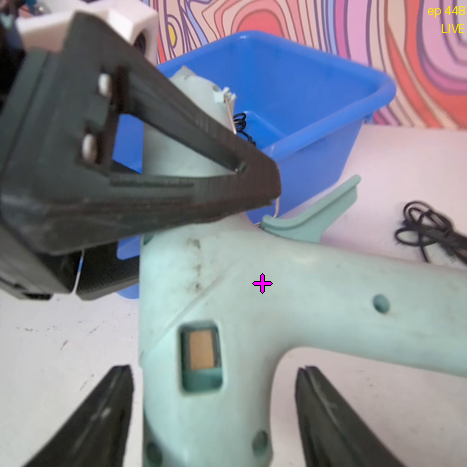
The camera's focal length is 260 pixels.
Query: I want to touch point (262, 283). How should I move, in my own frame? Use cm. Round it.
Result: right by 1cm, then up by 4cm, then forward by 0cm
